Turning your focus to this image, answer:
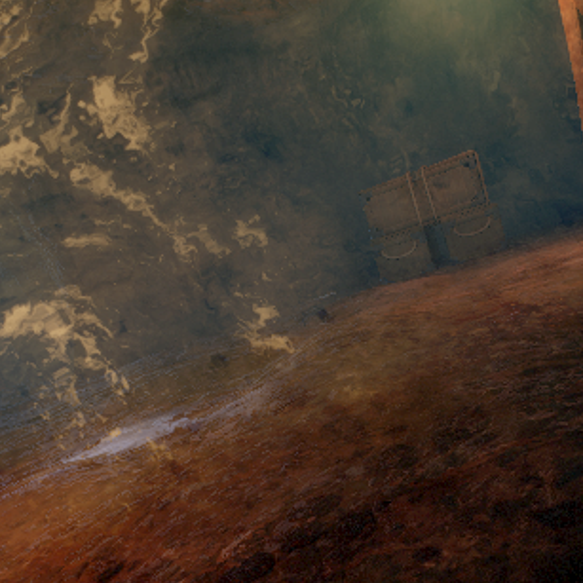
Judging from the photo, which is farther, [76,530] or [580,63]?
[580,63]

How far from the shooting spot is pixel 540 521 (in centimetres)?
162

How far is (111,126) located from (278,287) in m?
4.51

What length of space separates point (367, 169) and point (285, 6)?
557 centimetres

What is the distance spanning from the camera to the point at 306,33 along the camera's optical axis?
13.2m

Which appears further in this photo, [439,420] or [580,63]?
[580,63]

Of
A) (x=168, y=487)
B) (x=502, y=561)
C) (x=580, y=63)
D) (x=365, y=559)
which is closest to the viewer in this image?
(x=502, y=561)

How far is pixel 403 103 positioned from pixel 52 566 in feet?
43.6

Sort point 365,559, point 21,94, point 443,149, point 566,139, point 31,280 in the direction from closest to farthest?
point 365,559
point 21,94
point 566,139
point 443,149
point 31,280

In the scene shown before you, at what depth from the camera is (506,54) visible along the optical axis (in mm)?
13006

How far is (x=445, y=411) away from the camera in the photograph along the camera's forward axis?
114 inches

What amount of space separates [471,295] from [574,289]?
62.8 inches

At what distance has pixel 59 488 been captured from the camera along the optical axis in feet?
11.5

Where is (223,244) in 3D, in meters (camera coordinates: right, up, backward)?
(-1.42, 0.92, -13.86)

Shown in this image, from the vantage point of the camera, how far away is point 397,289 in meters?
8.79

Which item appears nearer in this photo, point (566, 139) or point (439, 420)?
point (439, 420)

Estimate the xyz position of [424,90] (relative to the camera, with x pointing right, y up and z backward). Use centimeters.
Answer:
(305, 436, -1429)

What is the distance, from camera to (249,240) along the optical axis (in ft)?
47.5

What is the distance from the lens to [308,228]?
1429cm

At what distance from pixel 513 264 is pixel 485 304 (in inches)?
94.1

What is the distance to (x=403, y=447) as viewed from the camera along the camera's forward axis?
2.67m

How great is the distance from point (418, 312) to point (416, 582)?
4619mm

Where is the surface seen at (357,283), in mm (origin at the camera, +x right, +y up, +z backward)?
(1444, 77, -12844)
